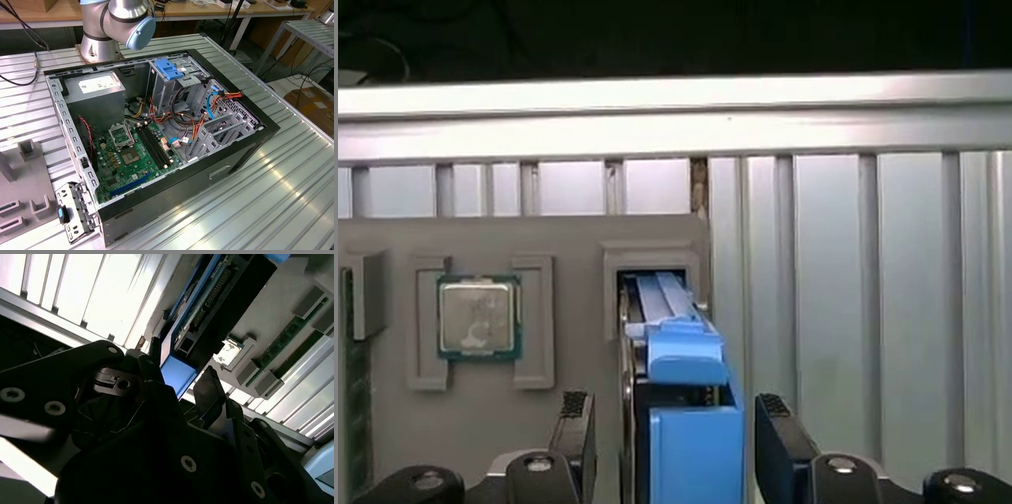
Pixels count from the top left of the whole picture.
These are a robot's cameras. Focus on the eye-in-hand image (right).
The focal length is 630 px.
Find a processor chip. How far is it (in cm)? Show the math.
Position in the image: (476, 316)
Opposite edges: (438, 317), (519, 317)
Size in pixels = 519 - 438 = 81 px
Actual size ~ 3.6 cm
Depth = focal length * actual size / size in pixels = 630 * 3.6 / 81 = 28.0 cm
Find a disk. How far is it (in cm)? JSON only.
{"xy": [690, 431], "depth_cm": 13.6}
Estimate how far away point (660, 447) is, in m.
0.136
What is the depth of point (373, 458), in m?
0.286
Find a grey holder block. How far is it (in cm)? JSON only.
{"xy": [572, 249], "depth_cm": 28.6}
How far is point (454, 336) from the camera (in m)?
0.274
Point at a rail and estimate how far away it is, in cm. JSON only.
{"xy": [633, 113], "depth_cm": 29.5}
